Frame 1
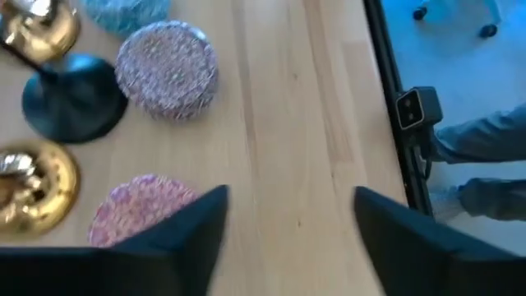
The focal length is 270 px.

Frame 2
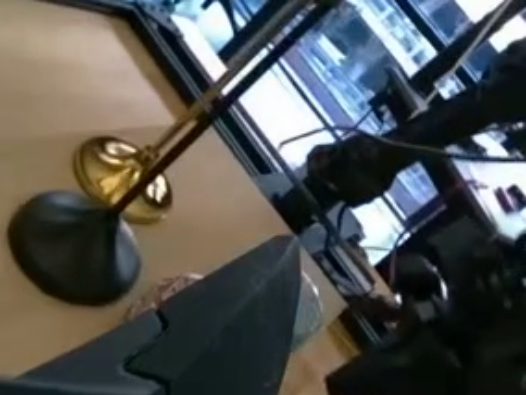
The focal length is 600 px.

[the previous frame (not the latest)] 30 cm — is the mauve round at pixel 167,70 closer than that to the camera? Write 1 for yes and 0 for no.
1
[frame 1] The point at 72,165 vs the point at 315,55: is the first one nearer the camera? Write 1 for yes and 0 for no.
1
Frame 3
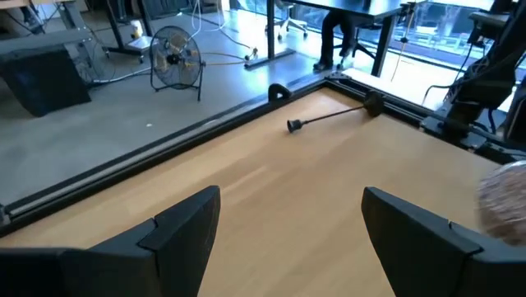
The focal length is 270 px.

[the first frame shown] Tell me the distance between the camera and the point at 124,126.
roughly 19.5 cm
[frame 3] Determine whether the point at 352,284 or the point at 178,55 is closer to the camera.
the point at 352,284
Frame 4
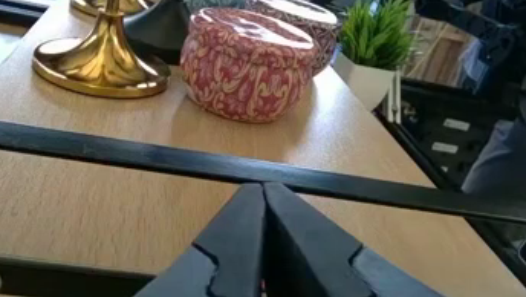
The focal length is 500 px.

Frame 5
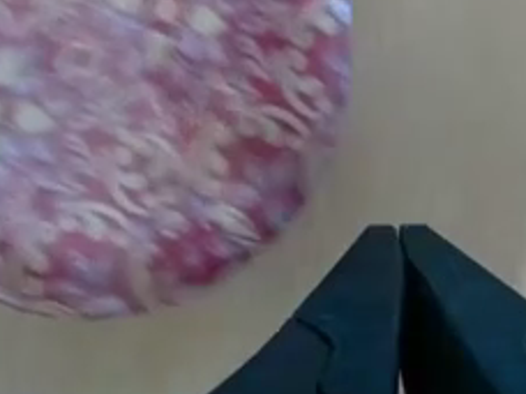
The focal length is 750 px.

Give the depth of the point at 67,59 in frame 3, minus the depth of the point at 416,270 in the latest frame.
223.8 cm
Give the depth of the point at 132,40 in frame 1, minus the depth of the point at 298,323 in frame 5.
9.6 cm
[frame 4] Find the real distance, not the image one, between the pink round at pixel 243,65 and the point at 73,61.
roughly 8.1 cm
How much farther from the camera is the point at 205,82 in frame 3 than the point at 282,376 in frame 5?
277.2 cm
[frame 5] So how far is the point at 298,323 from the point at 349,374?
roughly 1.1 cm
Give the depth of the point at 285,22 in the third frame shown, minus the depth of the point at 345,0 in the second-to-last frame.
311.7 cm
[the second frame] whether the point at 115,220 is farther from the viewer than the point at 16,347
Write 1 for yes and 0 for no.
1
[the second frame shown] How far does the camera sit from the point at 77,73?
roughly 72.1 cm
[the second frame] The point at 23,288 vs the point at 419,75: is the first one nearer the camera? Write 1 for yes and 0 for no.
1
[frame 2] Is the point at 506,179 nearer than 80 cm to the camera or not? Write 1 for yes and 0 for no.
0
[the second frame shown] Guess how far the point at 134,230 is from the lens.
roughly 38.5 cm
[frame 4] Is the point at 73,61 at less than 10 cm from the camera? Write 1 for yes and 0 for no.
0
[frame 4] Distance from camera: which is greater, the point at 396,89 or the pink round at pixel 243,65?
the point at 396,89
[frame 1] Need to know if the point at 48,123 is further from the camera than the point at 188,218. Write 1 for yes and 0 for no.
1
